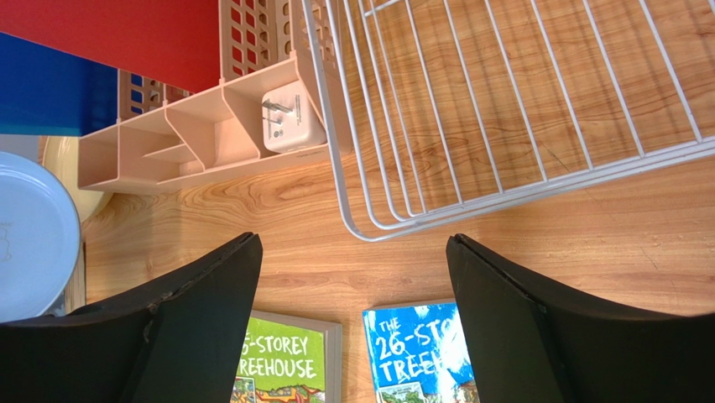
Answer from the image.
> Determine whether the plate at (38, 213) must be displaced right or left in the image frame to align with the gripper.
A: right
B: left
A
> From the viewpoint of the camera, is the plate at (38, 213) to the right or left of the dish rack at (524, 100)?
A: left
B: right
A
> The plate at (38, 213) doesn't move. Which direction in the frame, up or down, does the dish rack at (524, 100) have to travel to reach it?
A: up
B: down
B
